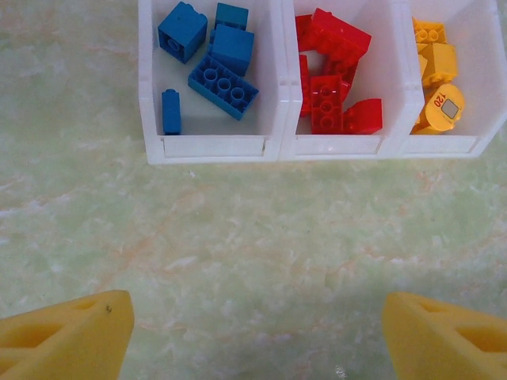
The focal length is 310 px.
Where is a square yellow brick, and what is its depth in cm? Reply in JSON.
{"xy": [440, 71], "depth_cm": 35.7}
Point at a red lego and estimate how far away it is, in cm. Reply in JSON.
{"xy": [363, 116], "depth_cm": 31.7}
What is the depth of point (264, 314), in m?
0.307
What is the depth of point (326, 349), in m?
0.315
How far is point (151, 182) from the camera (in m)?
0.303
